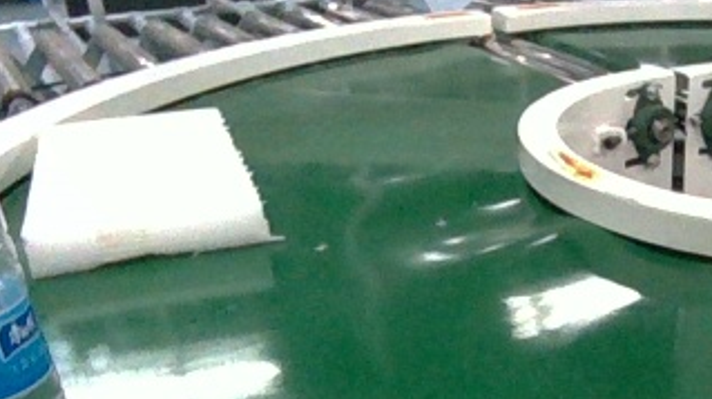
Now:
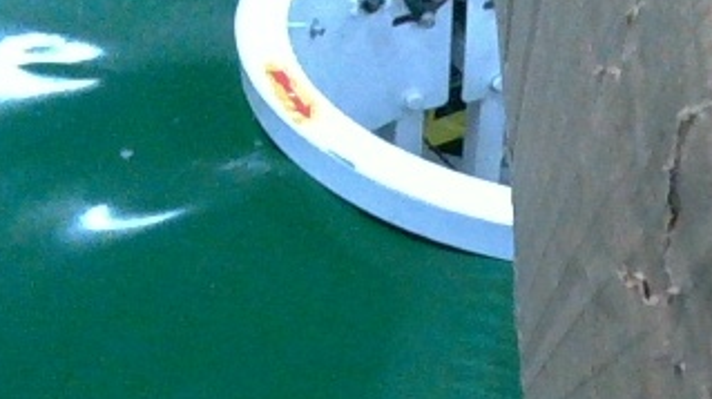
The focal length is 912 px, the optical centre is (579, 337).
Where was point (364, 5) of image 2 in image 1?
[605, 143]
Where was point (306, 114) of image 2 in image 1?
[589, 176]
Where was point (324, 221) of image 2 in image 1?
[608, 253]
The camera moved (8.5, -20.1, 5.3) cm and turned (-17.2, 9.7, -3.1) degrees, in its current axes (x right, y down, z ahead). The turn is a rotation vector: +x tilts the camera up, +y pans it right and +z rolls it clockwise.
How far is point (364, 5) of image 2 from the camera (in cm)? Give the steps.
In image 1: (605, 143)
Lens distortion: small
Without the rotation = (605, 143) rotated by (17.2, -9.7, 3.1) degrees = (462, -179)
Disparity in y = -179 − 5 = -184 px
Pixels from centre = -179 − 337 = -516 px
Depth = (focal length × move down − pixels from centre × move ahead) ÷ disparity = (912 × (-20.1) − (-516) × 5.3) ÷ (-184) = (-18331.2 − (-2734.8)) ÷ (-184) = -15596.4 ÷ (-184) = 84.8 cm
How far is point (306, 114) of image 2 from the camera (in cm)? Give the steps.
In image 1: (589, 176)
Lens distortion: small
Without the rotation = (589, 176) rotated by (17.2, -9.7, 3.1) degrees = (443, -140)
Disparity in y = -140 − 114 = -254 px
Pixels from centre = -140 − 337 = -477 px
Depth = (focal length × move down − pixels from centre × move ahead) ÷ disparity = (912 × (-20.1) − (-477) × 5.3) ÷ (-254) = (-18331.2 − (-2528.1)) ÷ (-254) = -15803.1 ÷ (-254) = 62.2 cm
